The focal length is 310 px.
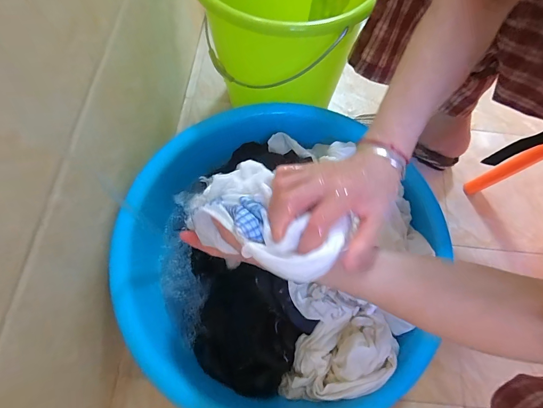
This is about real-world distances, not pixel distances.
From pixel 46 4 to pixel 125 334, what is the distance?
15.80 inches

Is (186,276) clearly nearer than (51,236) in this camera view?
No

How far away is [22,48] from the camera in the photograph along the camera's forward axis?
302mm

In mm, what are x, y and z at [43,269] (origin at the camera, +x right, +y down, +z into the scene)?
(-247, 72, 345)

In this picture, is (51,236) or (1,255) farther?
(51,236)

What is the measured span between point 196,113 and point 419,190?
0.53 metres

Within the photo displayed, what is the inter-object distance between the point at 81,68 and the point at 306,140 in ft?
1.16

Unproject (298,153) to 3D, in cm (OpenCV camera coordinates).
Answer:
(4.7, -8.3, 52.2)

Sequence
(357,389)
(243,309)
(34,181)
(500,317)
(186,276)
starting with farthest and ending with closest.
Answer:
1. (186,276)
2. (243,309)
3. (357,389)
4. (34,181)
5. (500,317)

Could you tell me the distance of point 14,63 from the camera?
0.30 meters

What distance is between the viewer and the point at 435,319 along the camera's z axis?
272 mm

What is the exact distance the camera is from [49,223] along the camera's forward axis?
35.3 cm

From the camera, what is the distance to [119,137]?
19.05 inches

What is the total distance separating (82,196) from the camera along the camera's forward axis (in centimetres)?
40.4

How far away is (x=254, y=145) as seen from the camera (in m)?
0.61

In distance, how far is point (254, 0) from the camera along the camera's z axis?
662 millimetres

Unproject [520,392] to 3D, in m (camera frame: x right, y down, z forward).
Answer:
(0.264, 0.199, 0.310)

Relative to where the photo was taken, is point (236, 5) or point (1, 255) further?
point (236, 5)

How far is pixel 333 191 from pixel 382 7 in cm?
34.7

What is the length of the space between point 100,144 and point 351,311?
0.41 m

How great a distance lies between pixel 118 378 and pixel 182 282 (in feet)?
0.68

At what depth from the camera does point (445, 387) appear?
0.55m

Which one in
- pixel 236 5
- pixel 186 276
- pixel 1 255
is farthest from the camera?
pixel 236 5
